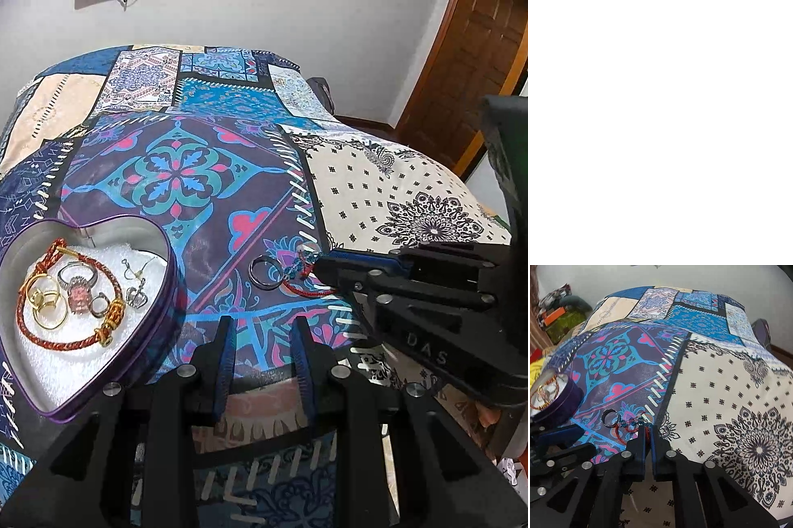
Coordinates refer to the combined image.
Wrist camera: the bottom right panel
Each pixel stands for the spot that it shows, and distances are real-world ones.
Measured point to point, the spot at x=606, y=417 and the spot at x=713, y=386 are 12.4 cm apart.
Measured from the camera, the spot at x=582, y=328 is 39.4 cm away.
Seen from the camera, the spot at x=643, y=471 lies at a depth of 6.4 cm.
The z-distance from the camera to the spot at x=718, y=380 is 13.3 cm.
